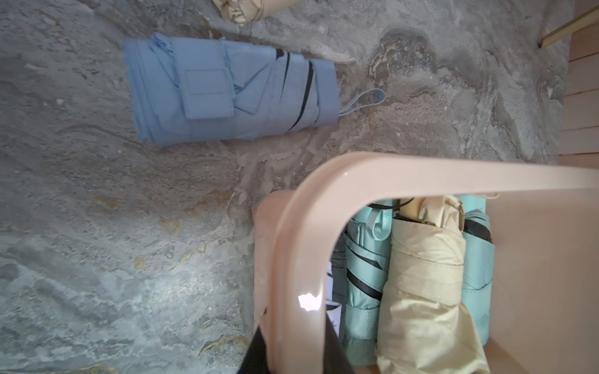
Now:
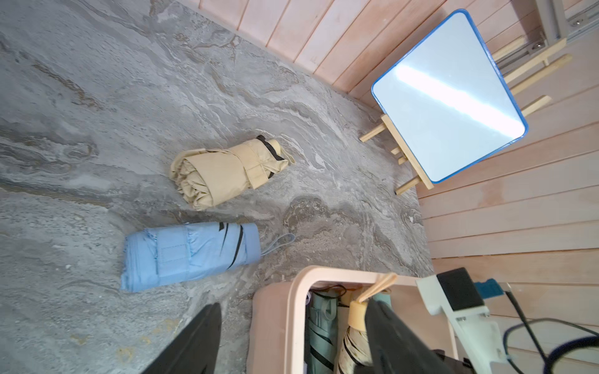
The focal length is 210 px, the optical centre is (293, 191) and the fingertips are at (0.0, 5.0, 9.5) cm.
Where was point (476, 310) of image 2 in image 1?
out of view
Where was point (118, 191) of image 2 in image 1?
out of view
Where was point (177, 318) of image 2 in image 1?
[228, 190]
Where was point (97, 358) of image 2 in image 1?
[137, 226]
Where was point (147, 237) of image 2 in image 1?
[156, 46]
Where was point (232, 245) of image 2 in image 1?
[298, 87]
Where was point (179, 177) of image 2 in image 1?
out of view
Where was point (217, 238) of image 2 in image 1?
[275, 68]
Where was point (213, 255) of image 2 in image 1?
[271, 97]
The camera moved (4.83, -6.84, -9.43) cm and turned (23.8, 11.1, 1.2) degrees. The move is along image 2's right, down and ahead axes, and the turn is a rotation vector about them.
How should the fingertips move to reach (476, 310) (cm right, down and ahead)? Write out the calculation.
Match in image 1: out of view, so can't triangulate
Estimated depth: about 17.8 cm
Right of the camera: about 15.6 cm
Down from the camera: about 9.5 cm
From the fingertips = (right, down, depth) - fingertips = (15.6, 9.5, 17.8) - (0.0, 5.0, 9.5) = (15.6, 4.5, 8.3) cm
Would the fingertips close on that exact spot? no
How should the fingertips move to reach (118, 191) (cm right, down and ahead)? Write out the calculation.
Match in image 1: out of view, so can't triangulate
Estimated depth: about 24.7 cm
Right of the camera = (x - centre x) * depth / focal length = (118 - 293) * 24.7 / 210 = -20.6 cm
Down from the camera = (y - centre y) * depth / focal length = (191 - 191) * 24.7 / 210 = 0.0 cm
From the fingertips = (right, down, depth) - fingertips = (-20.6, 0.0, 24.7) - (0.0, 5.0, 9.5) = (-20.6, -5.0, 15.2) cm
Would the fingertips close on that exact spot? no
